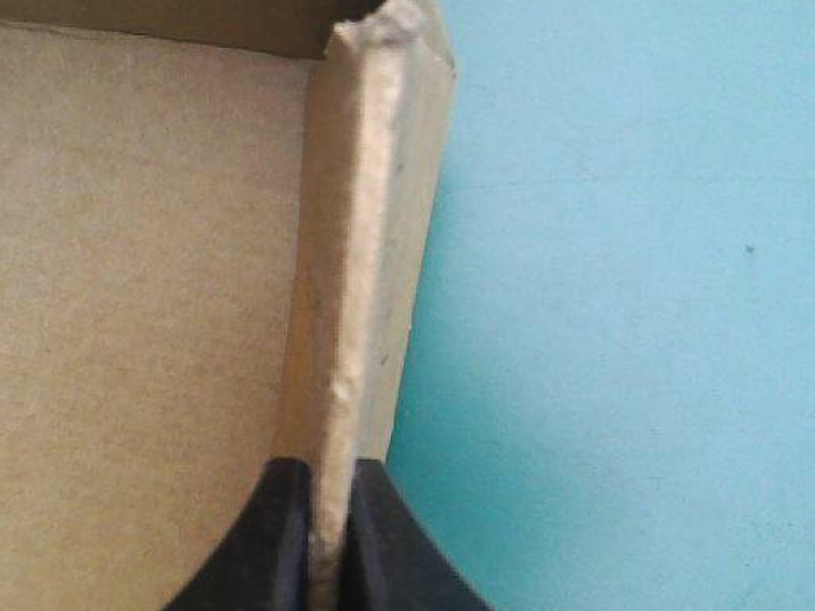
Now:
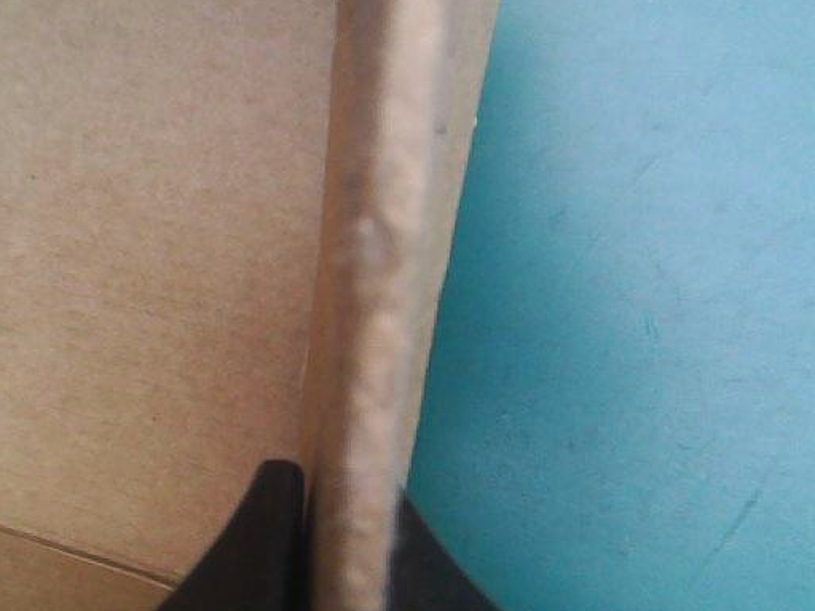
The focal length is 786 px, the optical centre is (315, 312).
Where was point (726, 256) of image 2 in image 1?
hidden
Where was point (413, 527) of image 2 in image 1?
on the gripper
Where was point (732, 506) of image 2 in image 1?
out of view
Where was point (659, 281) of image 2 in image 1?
out of view
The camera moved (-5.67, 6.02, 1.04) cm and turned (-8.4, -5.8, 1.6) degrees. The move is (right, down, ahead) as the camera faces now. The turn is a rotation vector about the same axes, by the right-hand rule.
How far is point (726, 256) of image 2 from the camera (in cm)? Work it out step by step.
Match in image 1: hidden, so can't triangulate
Depth: about 20.5 cm
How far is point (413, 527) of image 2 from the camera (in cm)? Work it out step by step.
Match in image 1: it moves with the camera, so can't triangulate
Depth: about 9.7 cm
